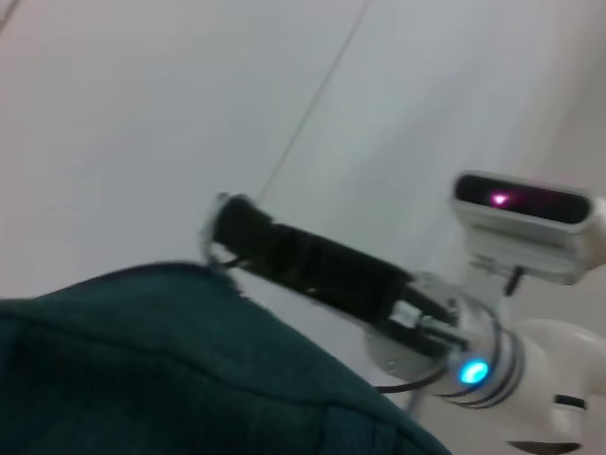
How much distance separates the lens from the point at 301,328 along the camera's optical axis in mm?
1021

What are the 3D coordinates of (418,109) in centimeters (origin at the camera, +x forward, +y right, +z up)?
(101.2, 16.4, 16.7)

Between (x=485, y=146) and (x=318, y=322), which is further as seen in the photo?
(x=485, y=146)

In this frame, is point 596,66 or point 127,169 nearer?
point 127,169

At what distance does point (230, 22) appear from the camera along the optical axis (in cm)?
62.4

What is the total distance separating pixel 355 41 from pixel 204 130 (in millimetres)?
237

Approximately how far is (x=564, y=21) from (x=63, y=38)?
3.676ft

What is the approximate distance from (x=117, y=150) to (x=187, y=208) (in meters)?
0.12

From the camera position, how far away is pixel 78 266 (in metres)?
0.60

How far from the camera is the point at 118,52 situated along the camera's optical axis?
1.770 feet

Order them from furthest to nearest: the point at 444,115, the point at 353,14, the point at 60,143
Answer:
the point at 444,115 → the point at 353,14 → the point at 60,143

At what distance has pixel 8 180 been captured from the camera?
511mm

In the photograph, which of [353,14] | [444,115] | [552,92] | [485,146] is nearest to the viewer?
[353,14]

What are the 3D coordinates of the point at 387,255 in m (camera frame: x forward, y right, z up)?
(1.162, 0.137, -0.046)

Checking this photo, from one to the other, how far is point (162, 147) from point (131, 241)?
9.1cm

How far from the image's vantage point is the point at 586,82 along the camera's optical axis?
1.70 m

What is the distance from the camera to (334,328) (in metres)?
1.12

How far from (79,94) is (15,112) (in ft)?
0.17

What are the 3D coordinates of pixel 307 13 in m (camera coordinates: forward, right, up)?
(0.707, 0.005, 0.212)

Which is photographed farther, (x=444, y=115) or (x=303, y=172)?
(x=444, y=115)

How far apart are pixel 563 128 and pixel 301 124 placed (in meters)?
1.11

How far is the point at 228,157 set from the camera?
0.70m

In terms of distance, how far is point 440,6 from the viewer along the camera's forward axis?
0.92 meters
